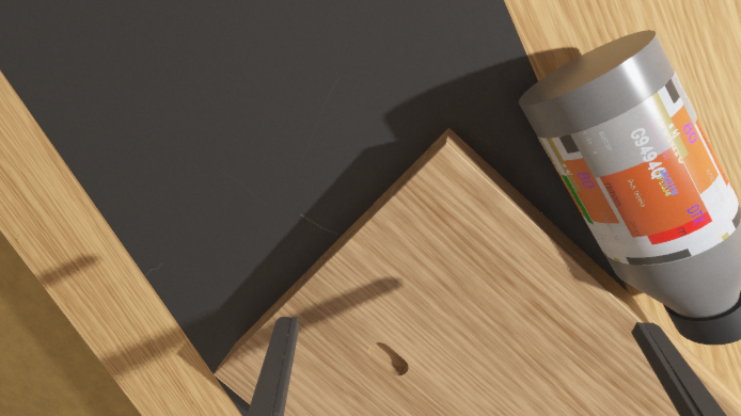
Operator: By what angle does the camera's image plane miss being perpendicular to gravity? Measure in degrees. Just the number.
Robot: 26
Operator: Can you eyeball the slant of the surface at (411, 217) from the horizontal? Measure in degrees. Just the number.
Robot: 0
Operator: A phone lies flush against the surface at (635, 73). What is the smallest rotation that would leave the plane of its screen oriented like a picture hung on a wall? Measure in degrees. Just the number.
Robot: 67
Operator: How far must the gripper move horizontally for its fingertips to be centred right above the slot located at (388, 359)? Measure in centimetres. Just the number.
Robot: 9
